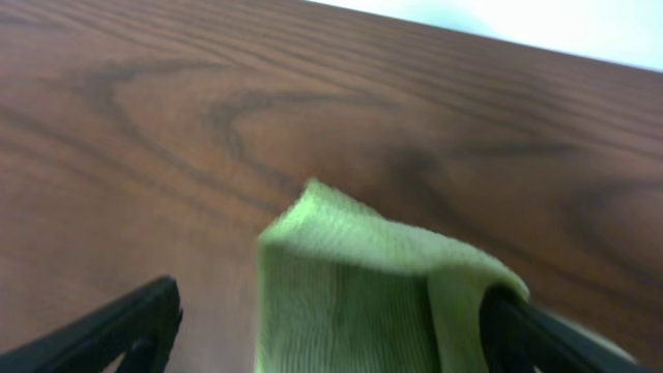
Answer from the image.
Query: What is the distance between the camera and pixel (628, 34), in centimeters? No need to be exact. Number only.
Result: 21
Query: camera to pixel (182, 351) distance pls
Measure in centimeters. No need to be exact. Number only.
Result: 16
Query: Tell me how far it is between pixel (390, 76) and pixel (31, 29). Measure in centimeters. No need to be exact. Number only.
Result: 25
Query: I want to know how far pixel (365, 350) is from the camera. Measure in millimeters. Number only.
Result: 159
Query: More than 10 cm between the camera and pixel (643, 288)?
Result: yep
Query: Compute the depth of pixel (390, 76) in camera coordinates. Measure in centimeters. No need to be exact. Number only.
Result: 21
